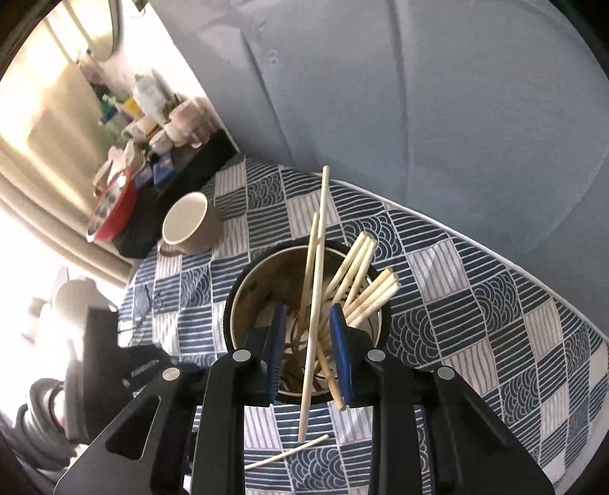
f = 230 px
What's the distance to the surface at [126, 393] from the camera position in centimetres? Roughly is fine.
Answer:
about 14 cm
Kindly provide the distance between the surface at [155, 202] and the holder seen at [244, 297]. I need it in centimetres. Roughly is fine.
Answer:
about 39 cm
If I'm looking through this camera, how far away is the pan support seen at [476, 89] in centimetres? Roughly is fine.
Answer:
I can't spot any pan support.
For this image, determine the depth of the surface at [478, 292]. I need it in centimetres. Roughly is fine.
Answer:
about 25 cm
